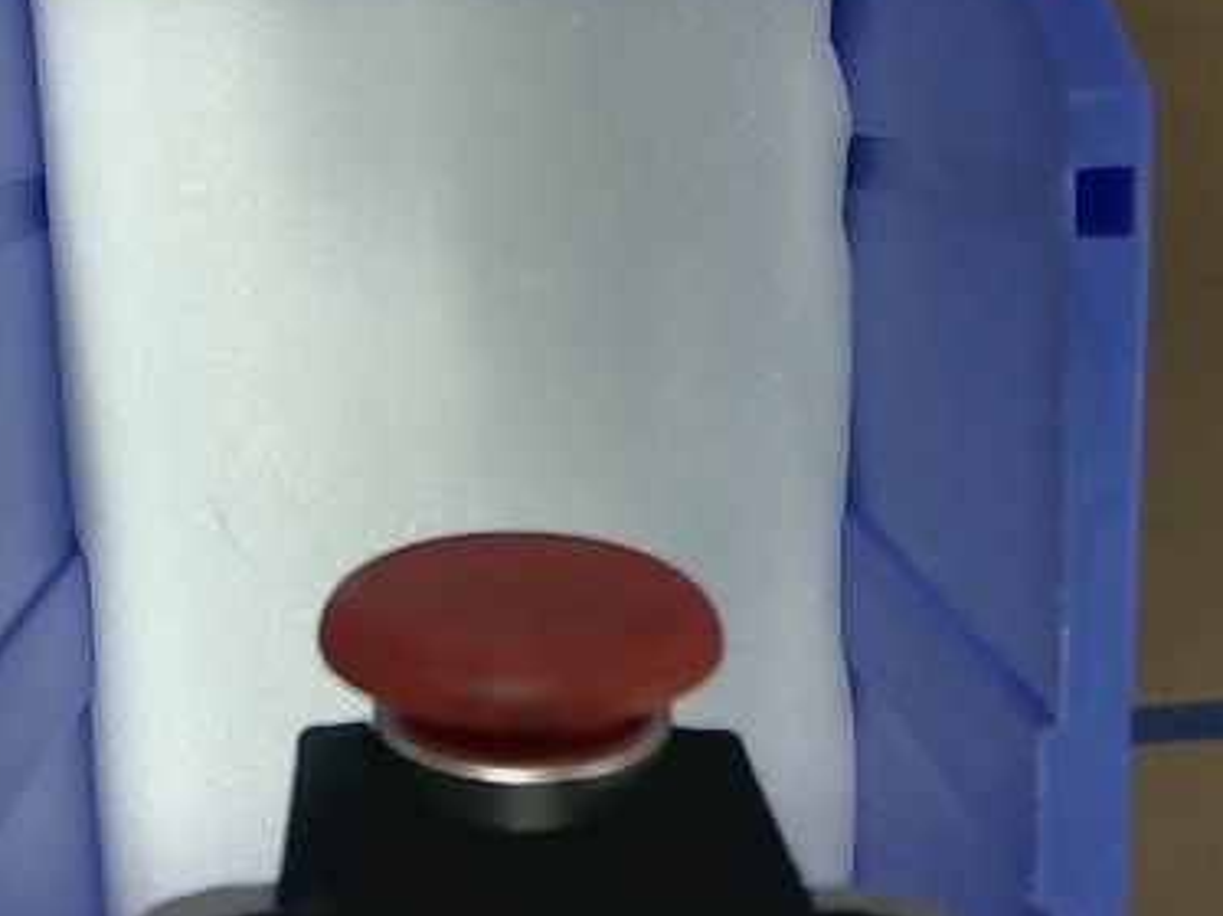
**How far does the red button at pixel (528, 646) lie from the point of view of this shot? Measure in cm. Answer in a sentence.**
Looking through the camera, the red button at pixel (528, 646) is about 14.2cm away.

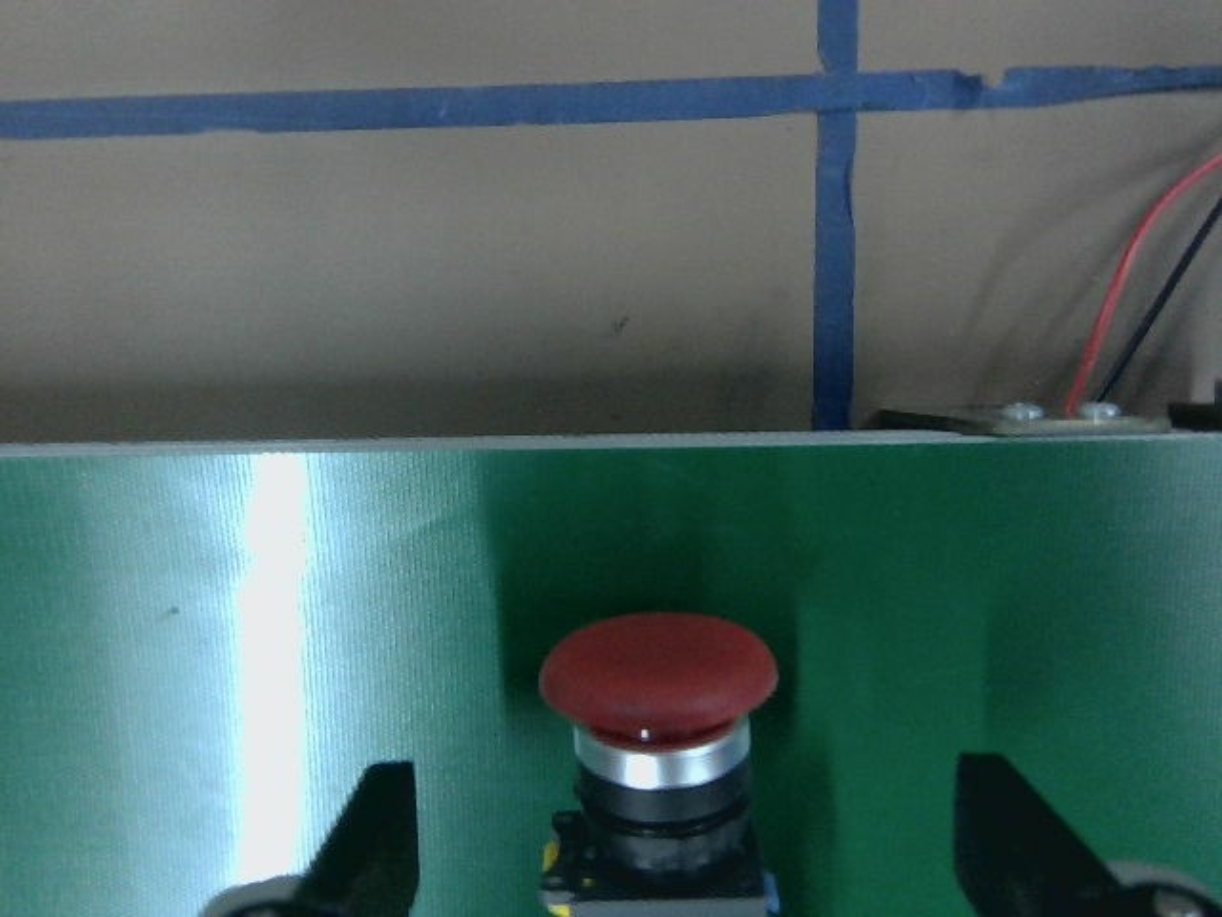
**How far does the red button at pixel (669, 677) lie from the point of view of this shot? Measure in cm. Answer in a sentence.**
Looking through the camera, the red button at pixel (669, 677) is about 14.8cm away.

